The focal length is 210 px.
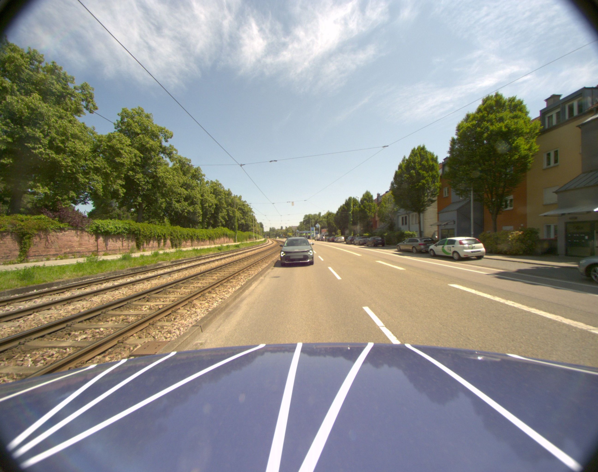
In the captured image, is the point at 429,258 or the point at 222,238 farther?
the point at 222,238

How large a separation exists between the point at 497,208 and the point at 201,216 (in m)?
37.2

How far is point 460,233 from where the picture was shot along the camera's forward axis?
2131 cm

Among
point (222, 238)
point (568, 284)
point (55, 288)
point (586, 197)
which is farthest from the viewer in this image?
point (222, 238)

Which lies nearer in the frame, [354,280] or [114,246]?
[354,280]

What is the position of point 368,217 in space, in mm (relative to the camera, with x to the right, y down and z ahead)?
(14768, -4513, 45425)

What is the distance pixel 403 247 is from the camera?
2126 centimetres

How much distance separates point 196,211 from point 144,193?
9511 millimetres

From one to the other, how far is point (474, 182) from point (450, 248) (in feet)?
19.0

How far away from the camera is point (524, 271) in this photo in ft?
33.4

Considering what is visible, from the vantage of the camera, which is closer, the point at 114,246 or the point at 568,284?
the point at 568,284

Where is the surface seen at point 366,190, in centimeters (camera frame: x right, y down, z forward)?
(1457, -1043, 4624)

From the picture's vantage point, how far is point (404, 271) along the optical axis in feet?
30.5

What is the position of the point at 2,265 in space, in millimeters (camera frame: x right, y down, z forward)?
(-15242, 1409, 10756)

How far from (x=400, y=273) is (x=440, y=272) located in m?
2.11

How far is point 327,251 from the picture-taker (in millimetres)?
21347

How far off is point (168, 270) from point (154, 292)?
5.95 metres

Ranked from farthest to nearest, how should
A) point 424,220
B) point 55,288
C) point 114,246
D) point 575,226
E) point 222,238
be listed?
point 222,238 → point 424,220 → point 114,246 → point 575,226 → point 55,288

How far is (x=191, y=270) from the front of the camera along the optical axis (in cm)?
1095

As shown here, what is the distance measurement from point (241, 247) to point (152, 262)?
17.4 meters

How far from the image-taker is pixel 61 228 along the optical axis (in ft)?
44.1

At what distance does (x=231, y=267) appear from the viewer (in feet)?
39.4

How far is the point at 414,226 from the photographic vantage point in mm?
33287
